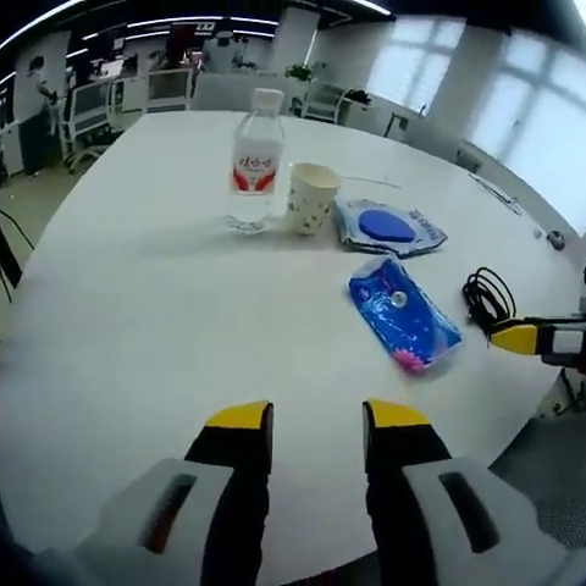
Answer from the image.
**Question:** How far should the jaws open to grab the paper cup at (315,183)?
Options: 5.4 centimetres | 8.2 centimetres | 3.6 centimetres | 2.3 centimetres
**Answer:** 5.4 centimetres

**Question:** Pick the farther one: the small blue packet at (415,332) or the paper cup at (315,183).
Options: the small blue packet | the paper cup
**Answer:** the paper cup

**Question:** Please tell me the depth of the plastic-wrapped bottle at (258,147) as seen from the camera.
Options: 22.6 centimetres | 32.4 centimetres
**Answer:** 22.6 centimetres

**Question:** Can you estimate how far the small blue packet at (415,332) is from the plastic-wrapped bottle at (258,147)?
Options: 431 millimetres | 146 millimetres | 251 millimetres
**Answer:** 251 millimetres

